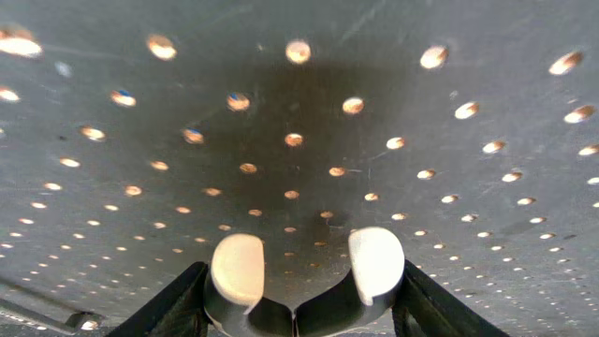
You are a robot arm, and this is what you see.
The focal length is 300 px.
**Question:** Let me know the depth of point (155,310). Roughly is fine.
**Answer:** 3 inches

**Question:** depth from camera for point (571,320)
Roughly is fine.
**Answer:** 10 inches

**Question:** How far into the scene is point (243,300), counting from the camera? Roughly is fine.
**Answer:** 3 inches

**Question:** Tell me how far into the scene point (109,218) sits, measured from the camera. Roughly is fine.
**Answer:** 5 inches

